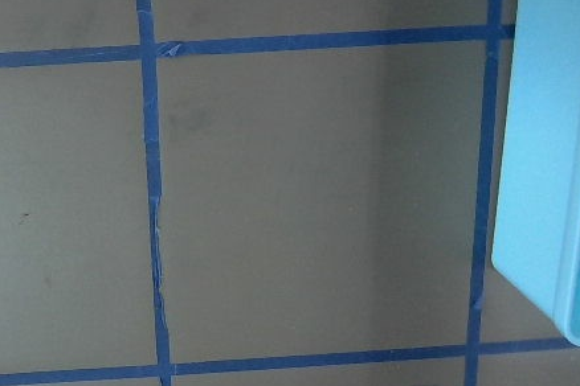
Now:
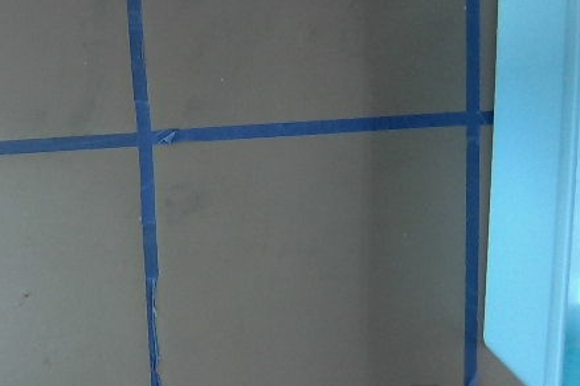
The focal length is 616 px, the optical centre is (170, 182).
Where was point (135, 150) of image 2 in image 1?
[138, 63]
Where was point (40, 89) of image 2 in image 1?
out of view
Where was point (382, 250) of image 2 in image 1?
[391, 170]
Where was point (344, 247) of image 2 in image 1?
[353, 167]
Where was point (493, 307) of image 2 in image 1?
[502, 228]
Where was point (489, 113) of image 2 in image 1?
[510, 26]
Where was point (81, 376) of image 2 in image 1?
[83, 295]
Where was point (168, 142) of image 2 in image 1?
[173, 55]
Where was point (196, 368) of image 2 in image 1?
[199, 288]
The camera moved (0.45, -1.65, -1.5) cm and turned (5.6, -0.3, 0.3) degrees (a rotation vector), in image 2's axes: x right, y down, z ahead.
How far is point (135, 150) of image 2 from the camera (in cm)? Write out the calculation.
Same point in image 1: (138, 63)
Lens distortion: small
Corrected for the turn = (138, 63) rotated by (-5.6, 0.3, -0.3) degrees = (141, 125)
Parallax in y = 125 - 150 = -25 px
Pixels from centre = 125 - 182 = -57 px
Depth = (focal length · move down - pixels from centre · move ahead) / parallax = (616 · (-1.65) - (-57) · (-1.5)) / (-25) = (-1016.4 - 85.5) / (-25) = -1101.9 / (-25) = 44.1 cm
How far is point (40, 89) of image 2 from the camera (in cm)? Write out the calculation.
Same point in image 1: out of view, so can't triangulate
Depth by eye ≈ 43.7 cm
